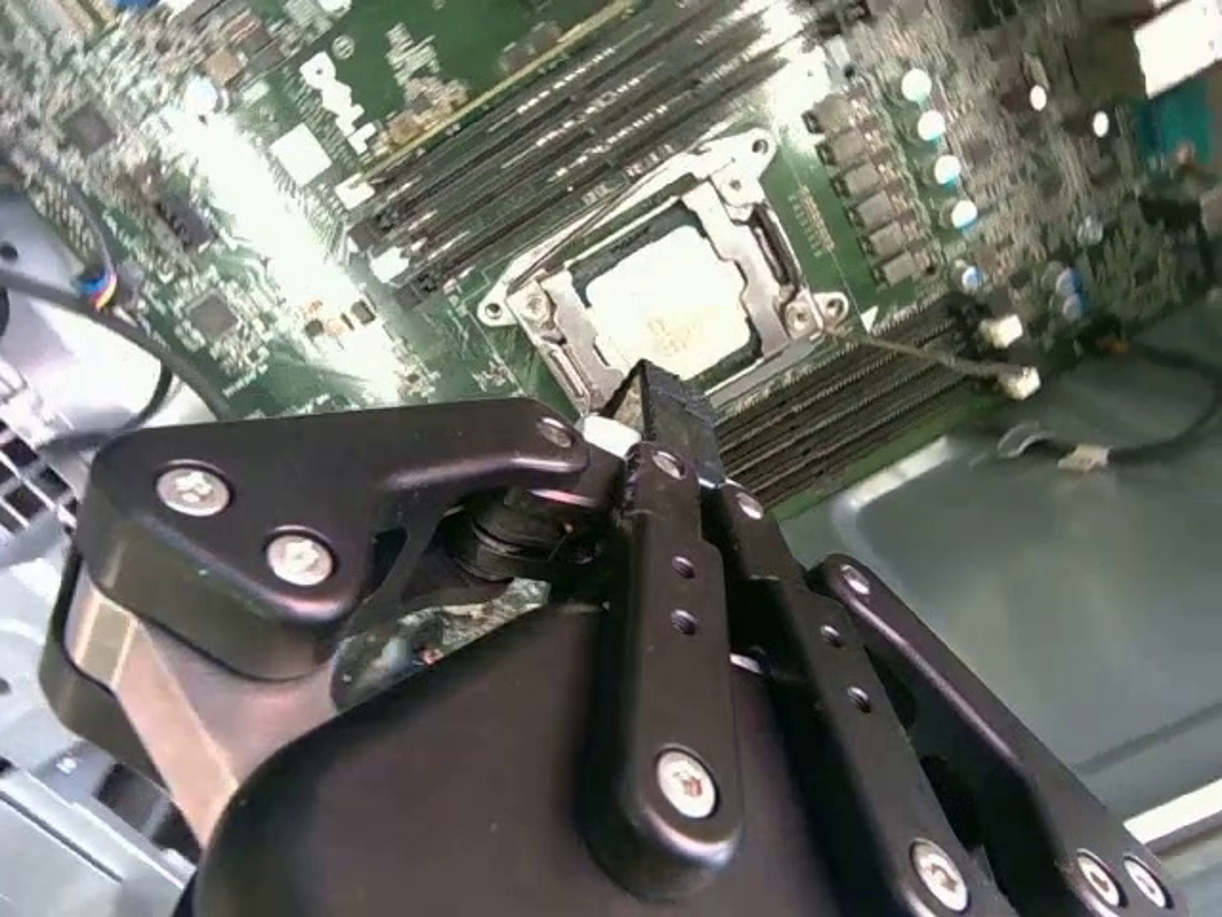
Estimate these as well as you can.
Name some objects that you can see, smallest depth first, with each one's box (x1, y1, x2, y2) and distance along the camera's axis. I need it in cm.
black cable: [1018, 342, 1222, 466]; 21.1 cm
black memory slot: [372, 0, 733, 203]; 21.6 cm
black cable: [0, 266, 231, 420]; 21.8 cm
black cable: [0, 145, 116, 275]; 21.9 cm
black memory slot: [374, 17, 762, 239]; 22.4 cm
green circuit board: [0, 0, 1195, 416]; 22.5 cm
black memory slot: [411, 48, 785, 290]; 22.9 cm
black memory slot: [718, 304, 953, 447]; 25.1 cm
black cable: [823, 325, 1031, 380]; 25.5 cm
black cable: [38, 363, 176, 453]; 25.7 cm
black memory slot: [727, 376, 978, 506]; 27.0 cm

